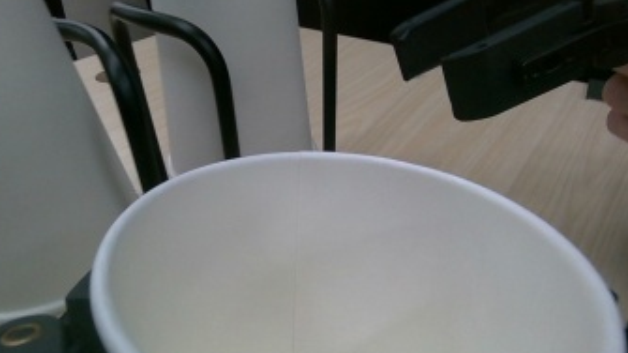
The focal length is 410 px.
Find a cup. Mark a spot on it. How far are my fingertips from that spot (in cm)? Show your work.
Where the fingertips would meet: pixel (314, 243), depth ≈ 11.4 cm
Cup: pixel (351, 301), depth ≈ 10.8 cm
Ahead = object depth − fingertip depth = 10.8 − 11.4 = -0.6 cm
Right of the fingertips ≈ 0.9 cm
Down from the fingertips ≈ 1.5 cm
Distance = √(ahead² + right² + down²) = √((-0.6)² + 0.9² + 1.5²) = 1.8 cm
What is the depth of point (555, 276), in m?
0.069
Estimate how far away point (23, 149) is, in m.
0.106
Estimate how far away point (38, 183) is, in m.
0.111
